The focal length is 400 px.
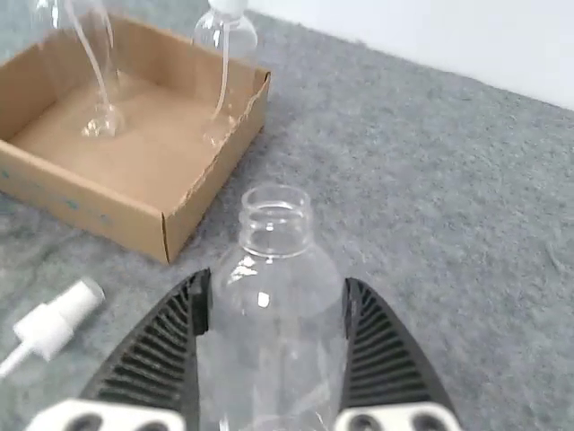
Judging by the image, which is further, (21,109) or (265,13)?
(265,13)

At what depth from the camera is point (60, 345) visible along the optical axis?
229 millimetres

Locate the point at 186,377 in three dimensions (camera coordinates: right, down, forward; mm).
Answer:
(-23, 35, 88)

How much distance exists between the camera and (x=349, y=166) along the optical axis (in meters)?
0.351

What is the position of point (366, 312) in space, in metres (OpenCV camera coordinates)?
(0.020, 0.026, 0.112)

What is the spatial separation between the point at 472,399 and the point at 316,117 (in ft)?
0.866

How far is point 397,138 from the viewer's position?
384 mm

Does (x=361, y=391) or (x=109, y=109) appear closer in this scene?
(x=361, y=391)

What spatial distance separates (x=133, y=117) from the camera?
352 mm

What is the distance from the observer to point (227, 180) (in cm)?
32.1

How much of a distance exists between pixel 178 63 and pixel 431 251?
0.259m

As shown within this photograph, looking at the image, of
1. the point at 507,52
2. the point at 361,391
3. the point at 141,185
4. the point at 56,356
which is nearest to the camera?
the point at 361,391

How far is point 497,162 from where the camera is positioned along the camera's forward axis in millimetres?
383

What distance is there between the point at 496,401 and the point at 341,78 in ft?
1.070

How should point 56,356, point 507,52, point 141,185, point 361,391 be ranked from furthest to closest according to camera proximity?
point 507,52, point 141,185, point 56,356, point 361,391

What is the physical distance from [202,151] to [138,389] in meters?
0.277

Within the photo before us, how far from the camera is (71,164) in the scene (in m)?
0.311

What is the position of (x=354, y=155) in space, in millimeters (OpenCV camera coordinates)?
(53, -54, 361)

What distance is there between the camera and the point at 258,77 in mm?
330

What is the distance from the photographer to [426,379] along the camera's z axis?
3.41 inches

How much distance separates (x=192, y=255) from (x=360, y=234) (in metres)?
0.124

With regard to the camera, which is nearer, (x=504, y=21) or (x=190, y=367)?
(x=190, y=367)

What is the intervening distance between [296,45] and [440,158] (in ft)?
0.693
